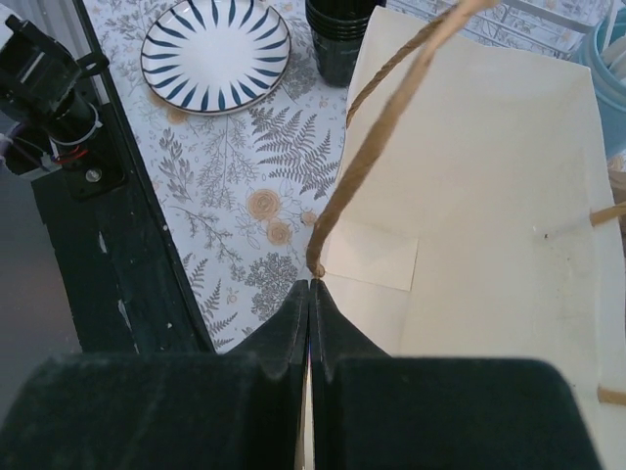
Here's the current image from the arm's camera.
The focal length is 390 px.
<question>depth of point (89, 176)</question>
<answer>473 millimeters</answer>
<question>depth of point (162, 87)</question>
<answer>506 millimeters</answer>
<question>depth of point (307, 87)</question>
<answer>514 millimeters</answer>
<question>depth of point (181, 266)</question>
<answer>444 millimeters</answer>
